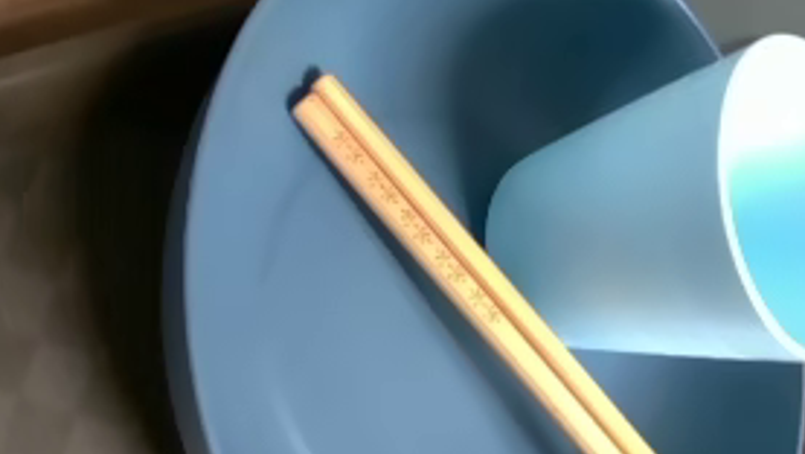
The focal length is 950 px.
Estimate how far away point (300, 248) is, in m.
0.233
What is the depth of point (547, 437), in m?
0.276
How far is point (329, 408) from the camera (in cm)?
23.4
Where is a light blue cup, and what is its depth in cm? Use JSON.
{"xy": [687, 228], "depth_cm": 20.3}
